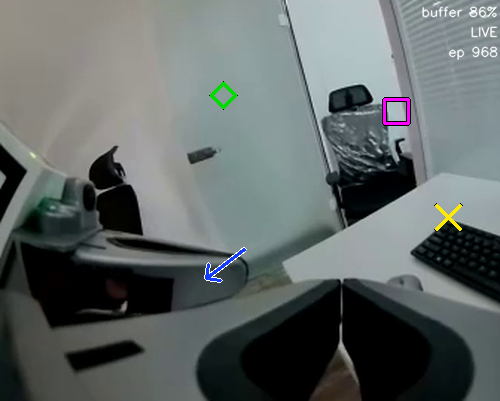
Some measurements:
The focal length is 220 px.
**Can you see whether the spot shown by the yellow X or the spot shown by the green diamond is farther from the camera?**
spot shown by the green diamond

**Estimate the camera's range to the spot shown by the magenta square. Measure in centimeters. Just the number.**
182.0

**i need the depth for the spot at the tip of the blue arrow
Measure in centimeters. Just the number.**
14.2

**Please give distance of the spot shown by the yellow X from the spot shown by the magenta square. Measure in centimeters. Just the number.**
200.1

